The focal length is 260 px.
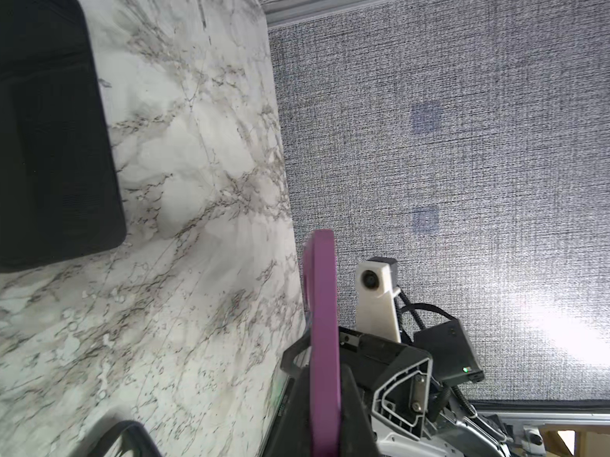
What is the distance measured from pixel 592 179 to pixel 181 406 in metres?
0.871

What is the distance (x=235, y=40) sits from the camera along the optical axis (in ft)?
1.376

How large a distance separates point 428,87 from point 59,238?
0.697m

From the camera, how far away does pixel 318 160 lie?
68.1 centimetres

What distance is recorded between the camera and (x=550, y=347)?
2.076 ft

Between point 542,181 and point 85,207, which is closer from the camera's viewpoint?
point 85,207

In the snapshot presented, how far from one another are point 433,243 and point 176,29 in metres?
0.643

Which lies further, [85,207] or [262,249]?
[262,249]

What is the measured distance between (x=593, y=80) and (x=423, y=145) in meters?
0.362

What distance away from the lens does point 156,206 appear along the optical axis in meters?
0.230

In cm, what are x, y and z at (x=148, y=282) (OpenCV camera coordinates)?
(-12.5, 4.1, 21.3)

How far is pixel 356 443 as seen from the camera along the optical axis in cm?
5.9

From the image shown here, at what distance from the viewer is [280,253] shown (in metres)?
0.539

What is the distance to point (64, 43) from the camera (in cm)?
16.2

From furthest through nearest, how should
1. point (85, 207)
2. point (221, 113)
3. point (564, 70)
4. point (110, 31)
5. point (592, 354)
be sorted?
point (592, 354)
point (564, 70)
point (221, 113)
point (110, 31)
point (85, 207)

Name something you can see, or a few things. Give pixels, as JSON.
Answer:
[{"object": "phone", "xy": [324, 317]}]

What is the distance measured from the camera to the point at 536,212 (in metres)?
0.591

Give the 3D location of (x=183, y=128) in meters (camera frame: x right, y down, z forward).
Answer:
(-0.124, -0.096, 0.276)
